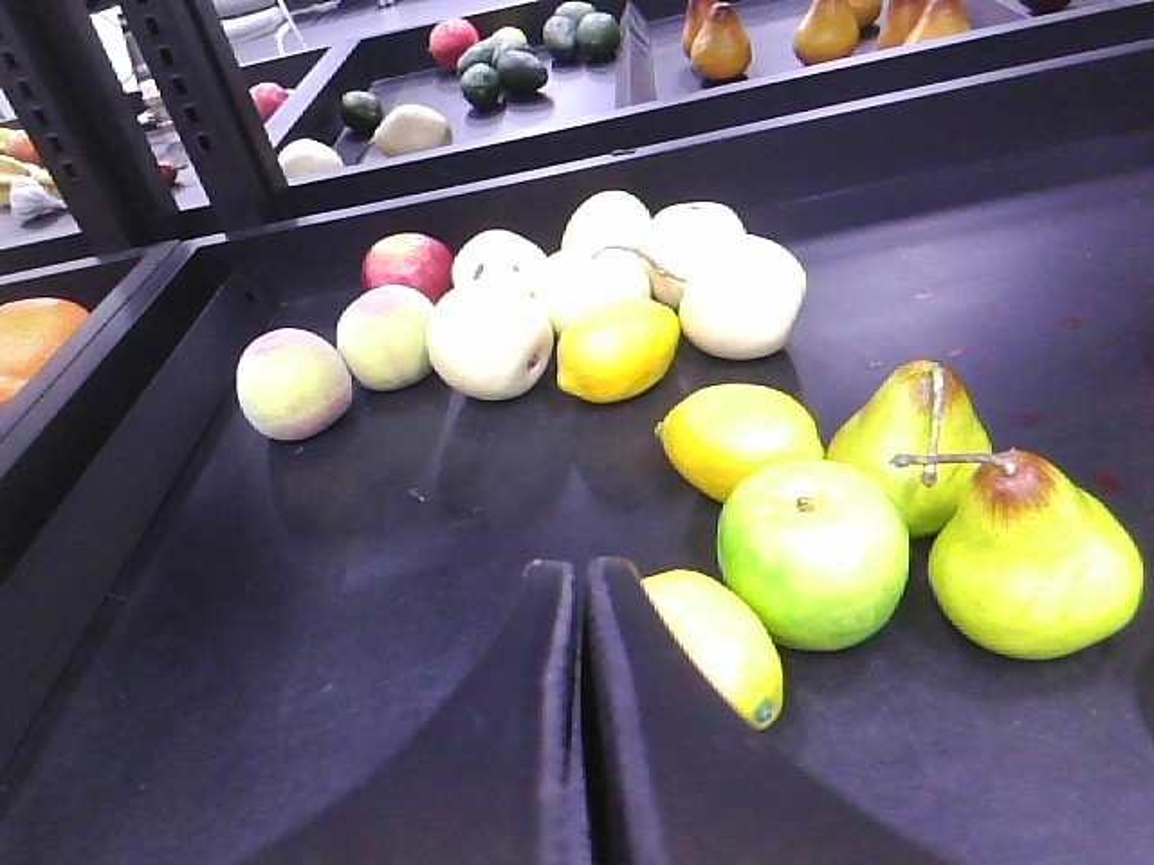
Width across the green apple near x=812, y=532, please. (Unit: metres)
0.077 m
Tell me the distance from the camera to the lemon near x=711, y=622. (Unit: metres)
0.357 m
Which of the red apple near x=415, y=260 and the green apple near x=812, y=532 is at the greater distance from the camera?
the red apple
